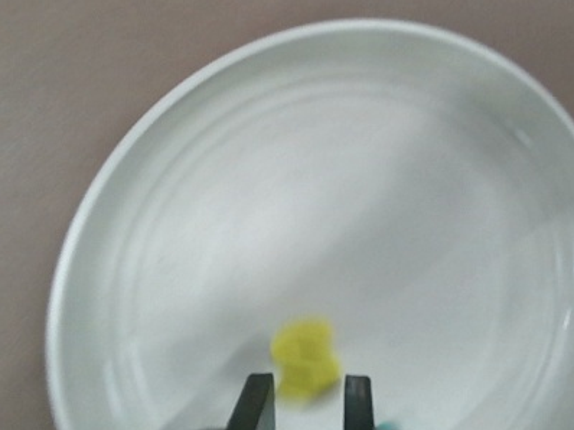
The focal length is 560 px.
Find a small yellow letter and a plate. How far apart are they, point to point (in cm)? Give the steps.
Small yellow letter: pixel (307, 362), depth ≈ 19.8 cm
Plate: pixel (460, 192), depth ≈ 20.9 cm
Gap across the image ≈ 8.3 cm
Depth gap = 20.9 − 19.8 = 1.1 cm
Distance = √(gap across the image² + depth gap²) = √(8.3² + 1.1²) = 8.4 cm
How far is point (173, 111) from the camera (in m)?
0.163
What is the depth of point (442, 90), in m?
0.193
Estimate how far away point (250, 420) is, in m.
0.134
